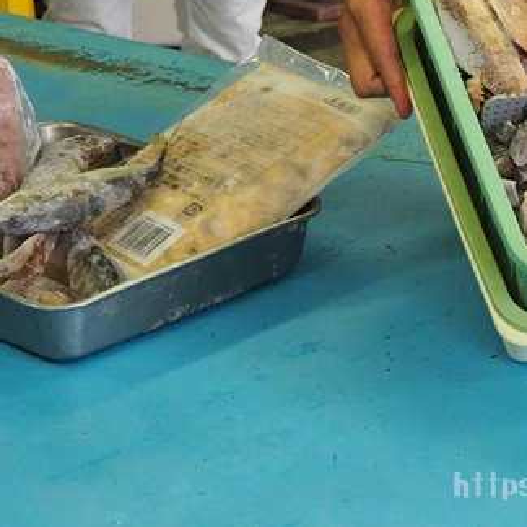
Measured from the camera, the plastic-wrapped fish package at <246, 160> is 1.9 m away.
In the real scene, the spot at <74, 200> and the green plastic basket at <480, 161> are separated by 0.3 m, point to point.
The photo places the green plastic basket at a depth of 1.7 m.
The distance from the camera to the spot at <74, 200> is 1.8 m.
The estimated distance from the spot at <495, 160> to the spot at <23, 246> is 0.4 m.
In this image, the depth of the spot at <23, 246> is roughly 1.8 m.
